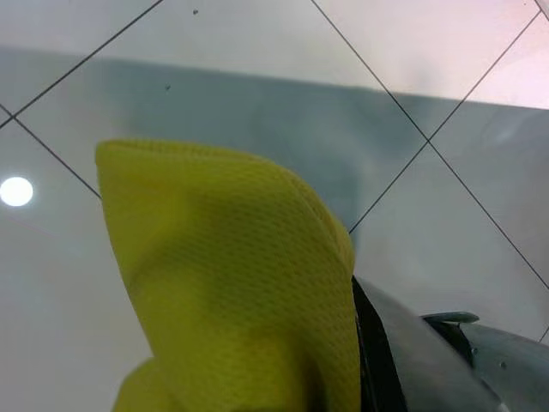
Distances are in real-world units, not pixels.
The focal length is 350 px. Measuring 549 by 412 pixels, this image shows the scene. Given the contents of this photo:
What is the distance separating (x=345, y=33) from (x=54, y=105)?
2.025ft

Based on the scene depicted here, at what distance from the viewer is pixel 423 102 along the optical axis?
0.844 metres

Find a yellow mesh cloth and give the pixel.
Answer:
(232, 283)

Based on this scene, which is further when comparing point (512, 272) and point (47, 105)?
point (512, 272)

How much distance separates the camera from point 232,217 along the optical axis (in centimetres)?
6.5

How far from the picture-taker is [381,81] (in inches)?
32.19

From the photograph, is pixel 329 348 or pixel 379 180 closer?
pixel 329 348

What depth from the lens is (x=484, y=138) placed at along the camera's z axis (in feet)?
2.895

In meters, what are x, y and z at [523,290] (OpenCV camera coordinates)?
(0.646, 0.221, 0.924)

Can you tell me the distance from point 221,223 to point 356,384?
0.038m

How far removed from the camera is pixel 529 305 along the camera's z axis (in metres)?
0.929

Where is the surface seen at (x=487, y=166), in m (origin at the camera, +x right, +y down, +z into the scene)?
(0.527, -0.099, 0.883)

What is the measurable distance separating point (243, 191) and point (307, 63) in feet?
2.541

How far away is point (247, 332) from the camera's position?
0.062m

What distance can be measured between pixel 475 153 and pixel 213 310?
96.7 centimetres

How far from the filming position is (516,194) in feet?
2.973

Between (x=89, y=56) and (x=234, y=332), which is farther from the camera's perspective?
(x=89, y=56)

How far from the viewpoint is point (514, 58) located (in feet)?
2.989
